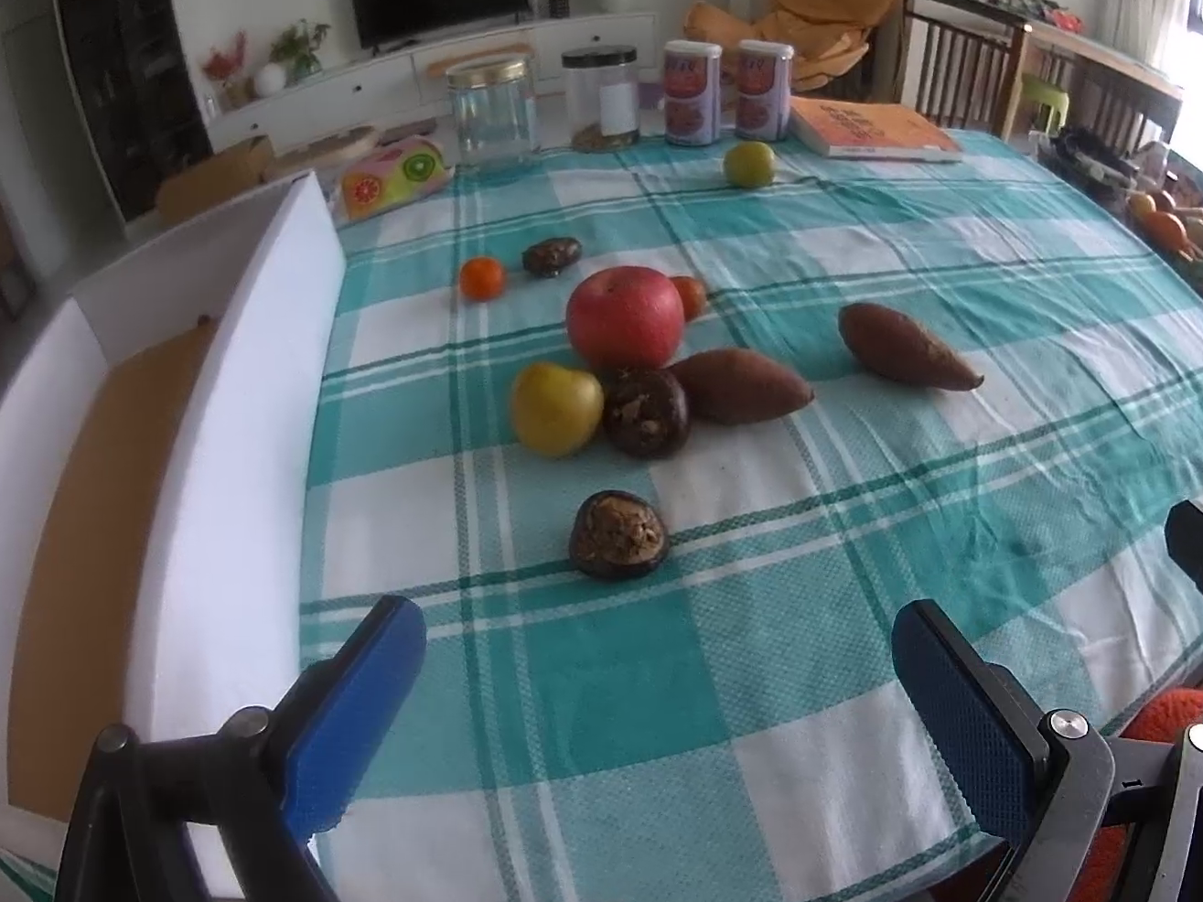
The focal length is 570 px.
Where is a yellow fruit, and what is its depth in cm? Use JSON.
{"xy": [558, 402], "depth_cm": 26.4}
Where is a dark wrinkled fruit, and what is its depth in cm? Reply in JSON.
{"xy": [618, 538], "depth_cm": 23.5}
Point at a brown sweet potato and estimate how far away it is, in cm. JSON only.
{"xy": [888, 344], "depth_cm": 30.9}
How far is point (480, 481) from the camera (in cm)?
28.4
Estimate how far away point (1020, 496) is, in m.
0.267
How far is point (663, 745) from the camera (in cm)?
19.8
